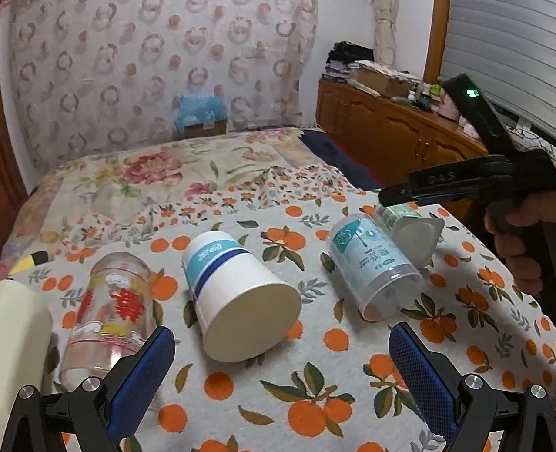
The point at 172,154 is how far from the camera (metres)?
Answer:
1.114 m
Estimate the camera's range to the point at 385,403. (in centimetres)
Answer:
15.0 cm
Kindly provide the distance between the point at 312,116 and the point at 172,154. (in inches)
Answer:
57.0 in
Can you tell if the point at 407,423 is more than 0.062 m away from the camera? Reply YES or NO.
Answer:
YES
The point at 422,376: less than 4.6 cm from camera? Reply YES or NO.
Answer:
NO
